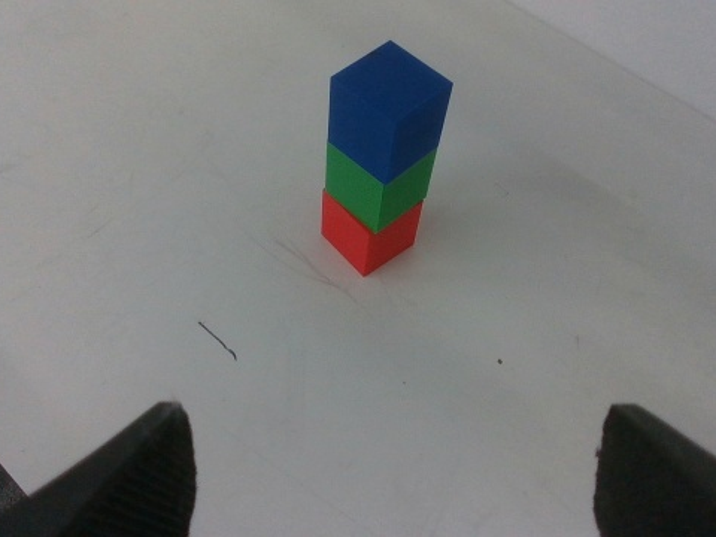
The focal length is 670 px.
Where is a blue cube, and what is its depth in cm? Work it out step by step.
Location: (390, 94)
Edges: (338, 71), (435, 147)
Apparent size = √((435 − 338)² + (147 − 71)²) = 123 px
Actual size ≈ 7.2 cm
Distance = focal length × actual size / apparent size = 670 × 7.2 / 123 = 39.2 cm
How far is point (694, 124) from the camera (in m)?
0.613
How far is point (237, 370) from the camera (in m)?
0.434
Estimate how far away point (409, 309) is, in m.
0.472
